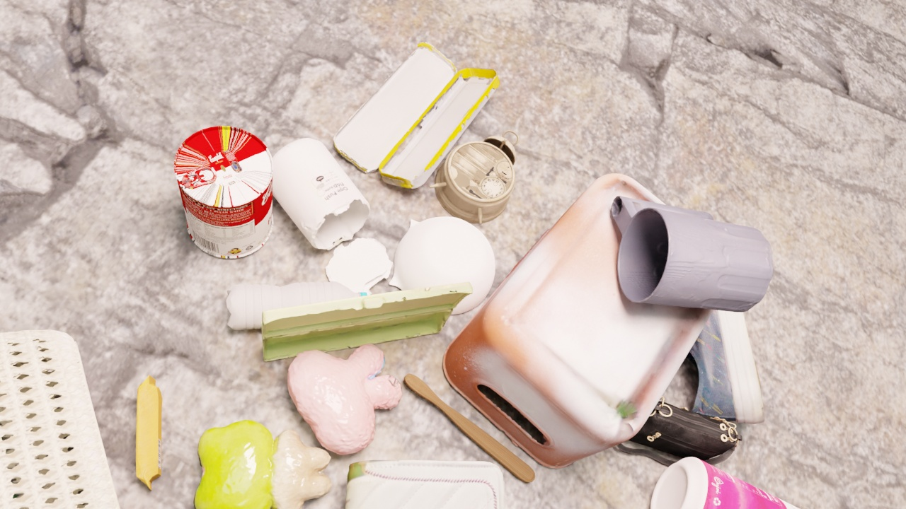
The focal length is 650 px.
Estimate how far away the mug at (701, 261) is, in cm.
59.0
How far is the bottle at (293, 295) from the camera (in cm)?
65.0
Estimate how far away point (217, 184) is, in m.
0.596
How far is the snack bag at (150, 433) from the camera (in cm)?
57.9
